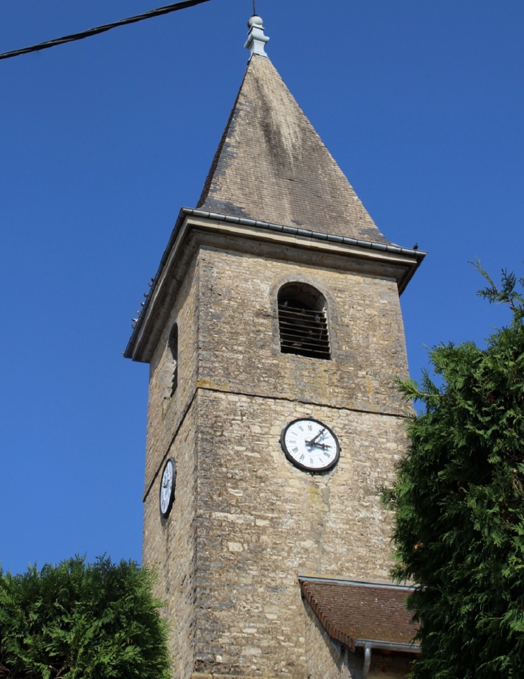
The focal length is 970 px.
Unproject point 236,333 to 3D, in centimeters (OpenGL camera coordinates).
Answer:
(-36, 8, -1381)

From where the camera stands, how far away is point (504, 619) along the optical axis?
21.6 feet

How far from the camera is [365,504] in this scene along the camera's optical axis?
1270cm

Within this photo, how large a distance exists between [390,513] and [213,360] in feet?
10.4

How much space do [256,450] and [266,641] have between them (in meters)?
2.58

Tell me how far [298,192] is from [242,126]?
198 centimetres

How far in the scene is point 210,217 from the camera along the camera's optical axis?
14.6 meters

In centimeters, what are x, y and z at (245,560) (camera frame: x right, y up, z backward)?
(-20, -268, -1169)

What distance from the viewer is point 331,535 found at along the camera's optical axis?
12273 millimetres

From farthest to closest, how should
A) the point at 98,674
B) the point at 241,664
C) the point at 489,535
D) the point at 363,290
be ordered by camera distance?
the point at 363,290 > the point at 241,664 > the point at 98,674 > the point at 489,535

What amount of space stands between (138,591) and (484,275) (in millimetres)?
4707

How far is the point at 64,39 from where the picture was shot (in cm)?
579

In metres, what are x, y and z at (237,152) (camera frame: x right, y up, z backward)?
(-0.42, 3.24, -16.78)

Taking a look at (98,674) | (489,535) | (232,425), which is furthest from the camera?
(232,425)

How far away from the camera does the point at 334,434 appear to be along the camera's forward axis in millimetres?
13219

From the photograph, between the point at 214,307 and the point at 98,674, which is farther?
the point at 214,307

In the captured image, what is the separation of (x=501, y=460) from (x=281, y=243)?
26.6ft

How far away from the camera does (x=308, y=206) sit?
16.1 m

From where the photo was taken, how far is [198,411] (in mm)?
12805

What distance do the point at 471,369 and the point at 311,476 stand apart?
5.49 m

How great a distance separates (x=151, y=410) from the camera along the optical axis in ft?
52.3

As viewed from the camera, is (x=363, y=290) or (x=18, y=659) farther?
(x=363, y=290)

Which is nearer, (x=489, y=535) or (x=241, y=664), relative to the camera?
(x=489, y=535)
